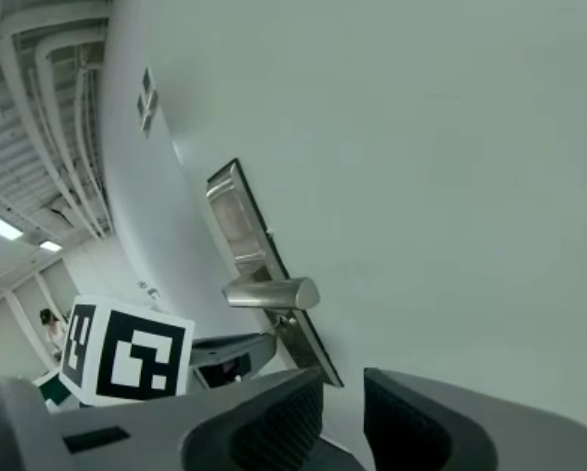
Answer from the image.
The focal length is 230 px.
A string stretched from point (265, 125) to point (354, 177) would measure 0.094 m.
Comparing point (265, 125) and point (508, 204), the smaller distance from the camera belongs to point (508, 204).
Seen from the camera, point (440, 216) lies at a depth of 0.126 m.
Along the camera's viewing axis, point (295, 132) is 0.177 m out.
Between point (502, 375) and point (373, 362), the nearer to the camera turns out to be point (502, 375).
The camera is separated from point (354, 177) by 0.158 m.
